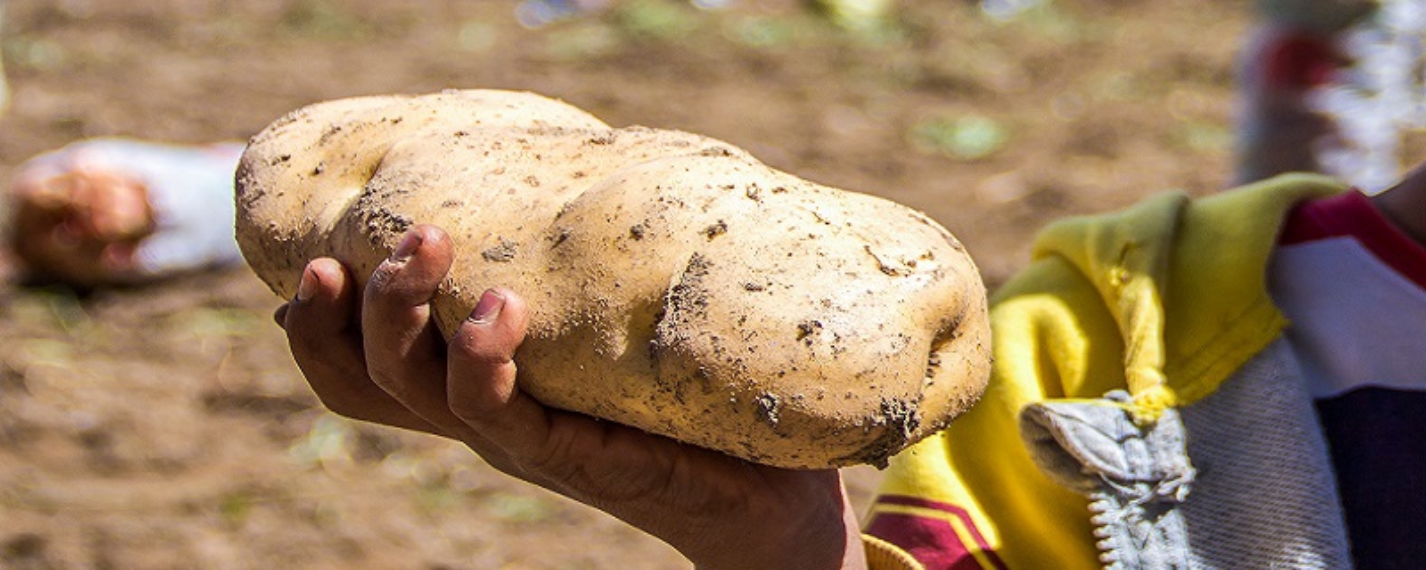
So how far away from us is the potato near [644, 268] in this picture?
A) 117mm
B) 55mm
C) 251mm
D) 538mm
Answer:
D) 538mm
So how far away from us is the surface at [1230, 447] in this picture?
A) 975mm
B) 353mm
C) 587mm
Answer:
C) 587mm
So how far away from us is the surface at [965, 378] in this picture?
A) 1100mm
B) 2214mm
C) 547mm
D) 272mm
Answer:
C) 547mm
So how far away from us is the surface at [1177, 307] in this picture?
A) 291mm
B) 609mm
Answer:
B) 609mm
